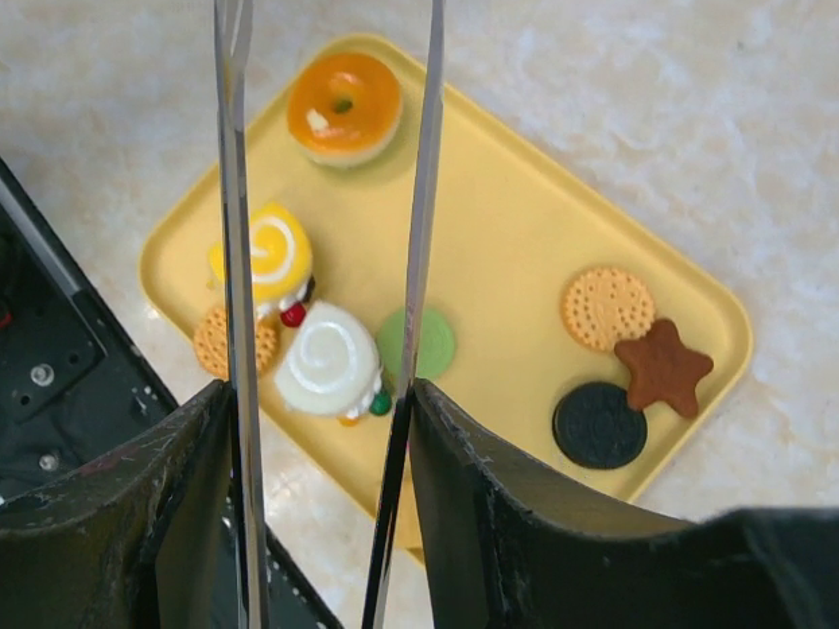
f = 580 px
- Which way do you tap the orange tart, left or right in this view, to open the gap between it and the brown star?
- Left
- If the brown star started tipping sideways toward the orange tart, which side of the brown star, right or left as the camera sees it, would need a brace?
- Left
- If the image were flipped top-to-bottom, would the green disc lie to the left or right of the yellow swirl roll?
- Right
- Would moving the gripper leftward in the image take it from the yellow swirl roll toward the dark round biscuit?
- No
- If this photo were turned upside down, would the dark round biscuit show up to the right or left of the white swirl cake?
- Left
